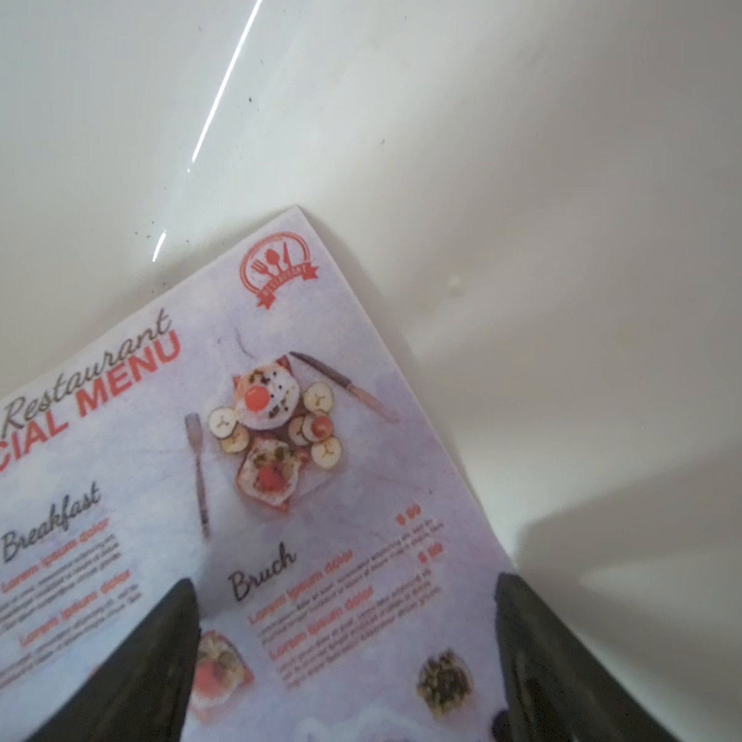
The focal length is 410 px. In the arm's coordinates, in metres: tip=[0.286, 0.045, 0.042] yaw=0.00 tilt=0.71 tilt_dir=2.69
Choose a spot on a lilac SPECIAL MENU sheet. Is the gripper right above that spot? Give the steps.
Lilac SPECIAL MENU sheet: at (51, 519)
Going straight down, the gripper lands at: (357, 599)
Offset right in the image ≈ -0.071 m
Offset up in the image ≈ 0.011 m
Image right, in the arm's axes = (cos(yaw), sin(yaw)) = (cos(0.00), sin(0.00)) = (1.000, 0.000)
Image up, in the arm's axes = (-sin(yaw), cos(yaw)) = (0.000, 1.000)
Move = offset right * image right + offset up * image up = -0.071 * (1.000, 0.000) + 0.011 * (0.000, 1.000) = (-0.071, 0.011) m
Target = tip + move = (0.286, 0.045) + (-0.071, 0.011) = (0.215, 0.056) m
Distance to move = sqrt((-0.071)^2 + 0.011^2) = 0.072 m
Lined up (within 0.02 m)? 0.072 >= 0.02, so no
